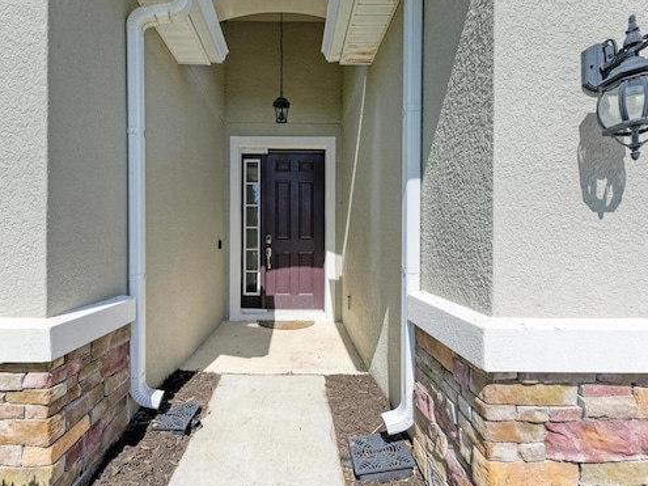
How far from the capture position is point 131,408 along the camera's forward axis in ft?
8.30

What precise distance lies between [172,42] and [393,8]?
1.72 metres

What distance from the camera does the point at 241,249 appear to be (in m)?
5.56

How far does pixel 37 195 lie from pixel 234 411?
1.92 m

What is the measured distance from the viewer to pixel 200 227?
430cm

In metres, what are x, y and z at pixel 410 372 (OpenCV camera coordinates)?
(0.48, 0.73, 2.29)

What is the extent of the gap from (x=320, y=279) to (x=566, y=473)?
13.9 ft

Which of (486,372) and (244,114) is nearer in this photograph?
(486,372)

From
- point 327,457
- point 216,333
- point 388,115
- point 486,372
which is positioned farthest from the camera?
point 216,333

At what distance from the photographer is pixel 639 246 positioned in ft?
5.26

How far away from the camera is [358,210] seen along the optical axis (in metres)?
4.24

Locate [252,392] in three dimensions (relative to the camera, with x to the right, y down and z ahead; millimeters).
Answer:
(-576, 1176, 3099)

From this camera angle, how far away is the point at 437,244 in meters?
2.08

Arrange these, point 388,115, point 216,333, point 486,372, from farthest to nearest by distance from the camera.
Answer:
1. point 216,333
2. point 388,115
3. point 486,372

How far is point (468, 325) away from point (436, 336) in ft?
1.04

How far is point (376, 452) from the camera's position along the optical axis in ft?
7.49

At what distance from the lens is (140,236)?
253 cm

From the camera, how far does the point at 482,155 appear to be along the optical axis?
5.34 ft

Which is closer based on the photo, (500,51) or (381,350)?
(500,51)

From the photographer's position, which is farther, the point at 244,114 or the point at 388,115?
the point at 244,114

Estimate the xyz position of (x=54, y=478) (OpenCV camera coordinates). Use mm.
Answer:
(-1193, 1040, 1670)

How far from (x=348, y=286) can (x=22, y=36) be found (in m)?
3.73

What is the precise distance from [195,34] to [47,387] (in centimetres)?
263
